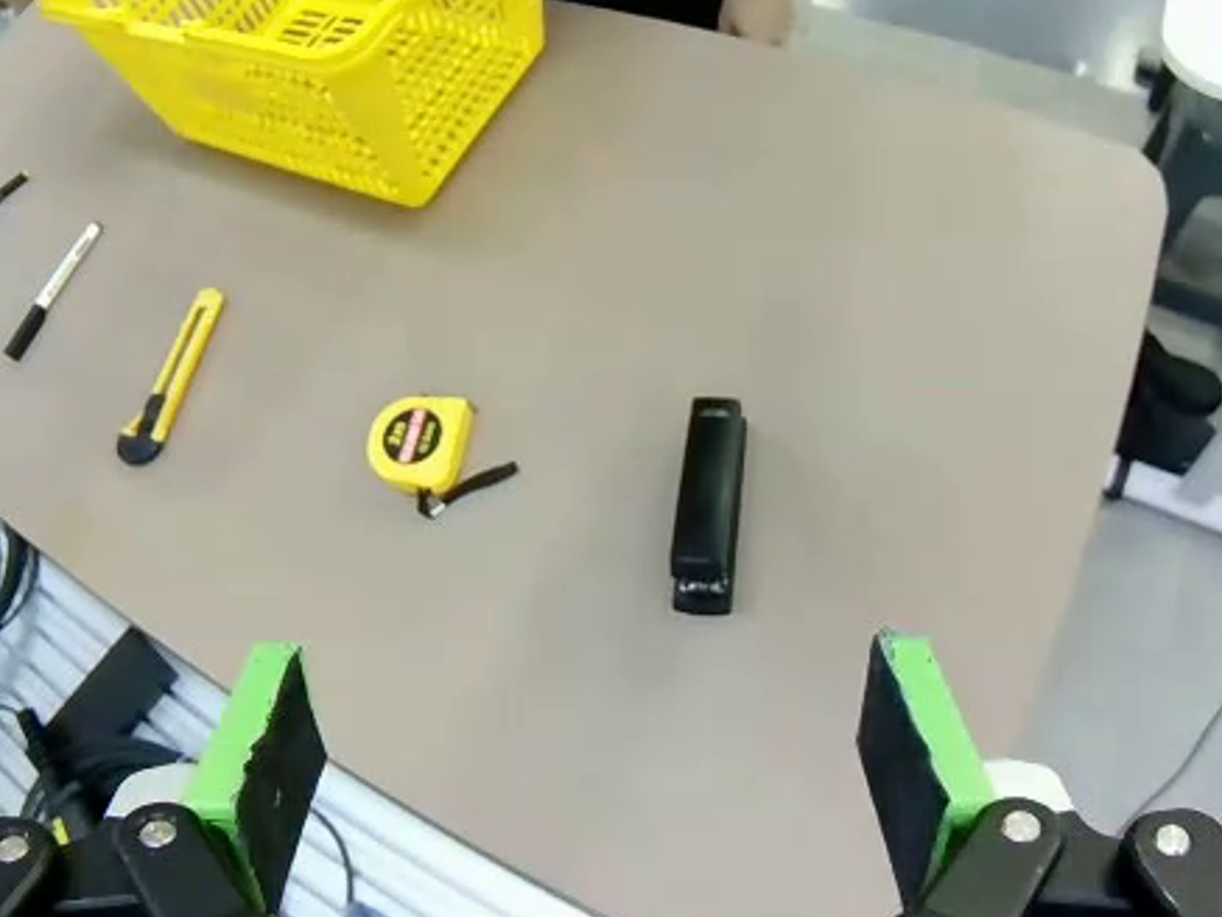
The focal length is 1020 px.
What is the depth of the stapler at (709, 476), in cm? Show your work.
True span ~ 12.1 cm
Edges: (699, 614), (715, 397)
Span in pixels = sqrt((715 - 699)**2 + (614 - 397)**2) = 218 px
Depth = focal length * true span / span in pixels = 1020 * 12.1 / 218 = 56.6 cm
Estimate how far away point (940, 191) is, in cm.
66.0
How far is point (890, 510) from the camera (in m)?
0.55
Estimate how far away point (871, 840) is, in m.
0.46
